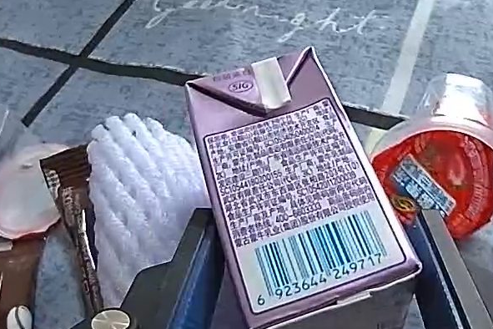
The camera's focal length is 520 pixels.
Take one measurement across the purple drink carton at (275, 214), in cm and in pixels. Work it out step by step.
Real size ≈ 3.6 cm
Edge pixels: (220, 235), (375, 177)
Size in the image = √((375 − 220)² + (235 − 177)²) = 165 px
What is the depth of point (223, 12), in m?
0.240
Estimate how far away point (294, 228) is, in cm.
10.4
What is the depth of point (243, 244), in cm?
10.3
